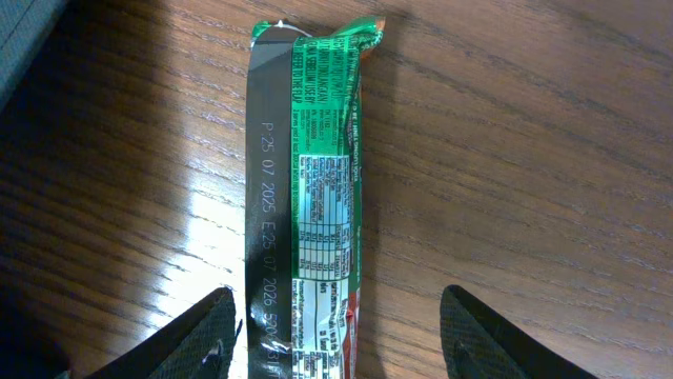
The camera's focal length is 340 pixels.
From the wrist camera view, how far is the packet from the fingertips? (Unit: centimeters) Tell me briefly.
Distance from the fingertips to the packet: 5.7 centimeters.
